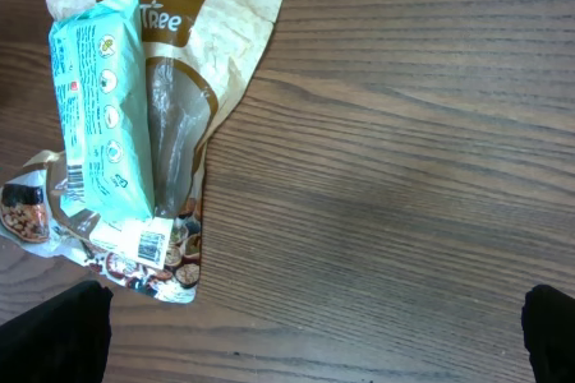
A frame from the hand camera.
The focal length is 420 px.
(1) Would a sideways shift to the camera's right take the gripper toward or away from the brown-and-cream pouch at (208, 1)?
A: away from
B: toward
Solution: A
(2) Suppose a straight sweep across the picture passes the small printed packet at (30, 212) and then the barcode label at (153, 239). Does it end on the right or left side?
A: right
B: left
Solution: A
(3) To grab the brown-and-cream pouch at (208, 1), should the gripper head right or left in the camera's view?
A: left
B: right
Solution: A
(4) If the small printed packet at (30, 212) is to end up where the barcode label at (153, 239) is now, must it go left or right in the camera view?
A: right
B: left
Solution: A
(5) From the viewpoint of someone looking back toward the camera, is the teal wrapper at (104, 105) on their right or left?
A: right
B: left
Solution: A
